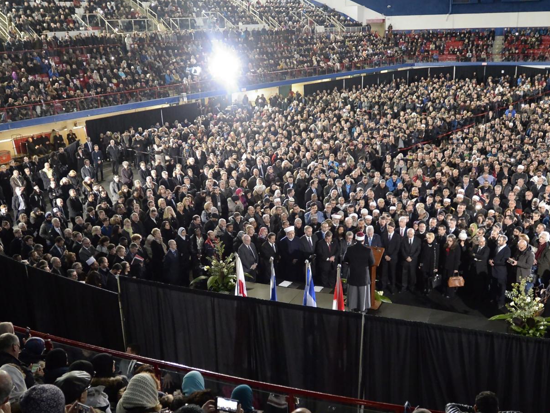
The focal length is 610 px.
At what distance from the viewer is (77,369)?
19.6ft

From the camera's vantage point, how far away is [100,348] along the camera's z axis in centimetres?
783

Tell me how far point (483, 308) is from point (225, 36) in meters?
27.1

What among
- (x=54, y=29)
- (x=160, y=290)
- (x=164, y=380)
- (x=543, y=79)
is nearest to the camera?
(x=164, y=380)

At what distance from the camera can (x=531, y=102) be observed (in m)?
32.0

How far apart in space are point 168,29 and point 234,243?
25.5 m

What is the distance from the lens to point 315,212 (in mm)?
13831

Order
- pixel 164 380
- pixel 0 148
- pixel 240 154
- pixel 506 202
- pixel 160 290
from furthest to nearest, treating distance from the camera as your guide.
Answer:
pixel 0 148, pixel 240 154, pixel 506 202, pixel 160 290, pixel 164 380

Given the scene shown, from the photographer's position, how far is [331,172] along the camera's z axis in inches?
685

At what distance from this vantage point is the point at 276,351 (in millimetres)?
8364

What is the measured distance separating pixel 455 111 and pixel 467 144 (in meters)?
8.56

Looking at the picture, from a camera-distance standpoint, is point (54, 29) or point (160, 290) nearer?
point (160, 290)

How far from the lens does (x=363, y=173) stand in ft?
59.9

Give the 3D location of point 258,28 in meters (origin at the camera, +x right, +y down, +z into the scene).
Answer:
(-1.17, -11.57, 41.21)

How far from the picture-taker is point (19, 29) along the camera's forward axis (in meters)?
28.0

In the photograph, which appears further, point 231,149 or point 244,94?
point 244,94

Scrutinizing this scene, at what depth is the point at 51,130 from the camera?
82.3ft

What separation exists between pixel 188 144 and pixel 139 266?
959 centimetres

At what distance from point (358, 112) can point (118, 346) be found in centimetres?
1951

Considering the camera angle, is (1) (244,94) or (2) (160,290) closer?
(2) (160,290)

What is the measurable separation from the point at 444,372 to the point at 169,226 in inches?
299

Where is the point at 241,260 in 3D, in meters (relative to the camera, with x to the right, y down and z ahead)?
(-0.67, 1.09, 11.84)

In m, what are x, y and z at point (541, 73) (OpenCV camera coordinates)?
(17.13, -8.38, 40.72)
